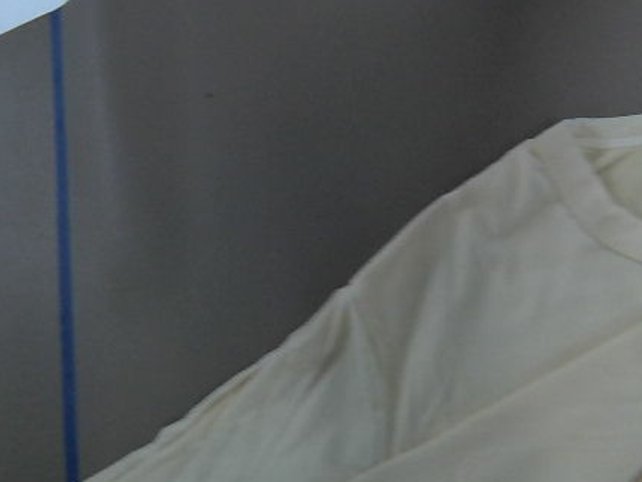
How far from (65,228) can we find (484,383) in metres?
0.290

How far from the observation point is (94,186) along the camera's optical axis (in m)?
0.463

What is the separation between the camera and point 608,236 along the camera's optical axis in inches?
13.04

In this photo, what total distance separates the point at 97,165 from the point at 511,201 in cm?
27.2

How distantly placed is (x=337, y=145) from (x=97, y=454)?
0.233 meters

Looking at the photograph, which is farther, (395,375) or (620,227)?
(395,375)

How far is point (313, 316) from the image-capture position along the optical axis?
38.2cm

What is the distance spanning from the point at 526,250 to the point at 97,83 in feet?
1.021

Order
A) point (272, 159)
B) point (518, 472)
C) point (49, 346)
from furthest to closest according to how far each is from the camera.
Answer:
point (49, 346)
point (272, 159)
point (518, 472)

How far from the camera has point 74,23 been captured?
1.649 ft

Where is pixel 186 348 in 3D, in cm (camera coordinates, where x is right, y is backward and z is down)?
(-7.9, -40.9, 6.3)

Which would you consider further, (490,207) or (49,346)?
(49,346)

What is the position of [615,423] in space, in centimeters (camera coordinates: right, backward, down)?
(13.0, -30.9, 8.1)

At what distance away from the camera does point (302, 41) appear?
1.388 ft

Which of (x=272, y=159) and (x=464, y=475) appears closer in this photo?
(x=464, y=475)

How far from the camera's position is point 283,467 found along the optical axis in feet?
1.211

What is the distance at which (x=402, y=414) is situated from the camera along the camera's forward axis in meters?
0.350

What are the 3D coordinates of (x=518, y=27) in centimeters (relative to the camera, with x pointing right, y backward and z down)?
(10.5, -37.2, -11.3)

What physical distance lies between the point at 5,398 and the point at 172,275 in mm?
146

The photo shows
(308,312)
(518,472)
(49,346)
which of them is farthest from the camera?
(49,346)

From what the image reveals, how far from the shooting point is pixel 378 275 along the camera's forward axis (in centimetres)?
36.9

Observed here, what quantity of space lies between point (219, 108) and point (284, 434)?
0.202m

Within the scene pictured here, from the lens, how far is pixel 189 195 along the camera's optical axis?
0.431 metres
